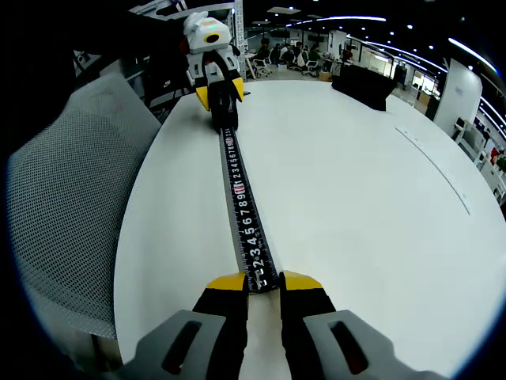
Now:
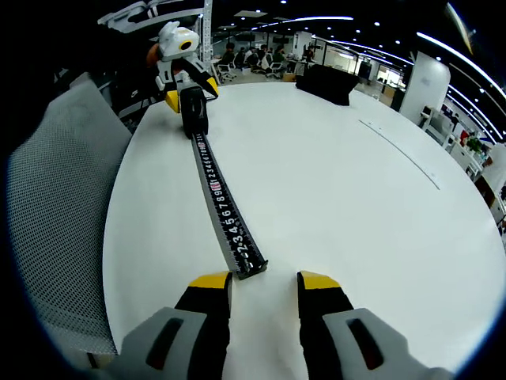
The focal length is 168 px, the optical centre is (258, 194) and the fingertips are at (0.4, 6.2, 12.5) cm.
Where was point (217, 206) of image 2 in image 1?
[237, 212]
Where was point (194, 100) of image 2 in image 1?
[222, 94]
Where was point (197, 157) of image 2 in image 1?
[222, 155]
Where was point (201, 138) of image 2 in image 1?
[229, 134]
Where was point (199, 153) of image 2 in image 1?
[225, 150]
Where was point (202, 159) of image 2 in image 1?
[228, 157]
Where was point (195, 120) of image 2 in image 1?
[225, 114]
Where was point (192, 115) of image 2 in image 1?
[221, 108]
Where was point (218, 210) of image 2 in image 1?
[238, 218]
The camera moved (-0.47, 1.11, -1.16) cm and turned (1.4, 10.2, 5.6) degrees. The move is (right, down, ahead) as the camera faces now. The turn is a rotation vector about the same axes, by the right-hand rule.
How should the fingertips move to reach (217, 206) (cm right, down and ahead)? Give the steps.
In image 1: (237, 212)
Lens distortion: small
With the camera's turn undone = (237, 212) rotated by (-1.4, -10.2, -5.6) degrees = (208, 220)
Parallax in y = 220 - 206 = 14 px
Pixels from centre = 220 - 194 = 26 px
Depth = (focal length · move down - pixels from centre · move ahead) / parallax = (168 · 1.11 - 26 · (-1.16)) / 14 = (186.48 - (-30.16)) / 14 = 216.64 / 14 = 15.5 cm
Right of the camera = (x - centre x) · depth / focal length = (217 - 258) · 15.5 / 168 = -3.8 cm
Down from the camera = (y - centre y) · depth / focal length = (206 - 194) · 15.5 / 168 = 1.1 cm
From the fingertips = (right, down, depth) - fingertips = (-3.8, 1.1, 15.5) - (0.4, 6.2, 12.5) = (-4.2, -5.1, 3.0) cm
Would closing now pinch that exact spot? no
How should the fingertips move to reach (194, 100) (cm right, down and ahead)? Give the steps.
In image 1: (222, 94)
Lens distortion: too large to triangulate
Estimated depth ≈ 23.5 cm
Right of the camera ≈ -10.9 cm
Down from the camera ≈ -15.7 cm
From the fingertips = (right, down, depth) - fingertips = (-10.9, -15.7, 23.5) - (0.4, 6.2, 12.5) = (-11.3, -21.9, 11.0) cm
Would closing now pinch that exact spot? no
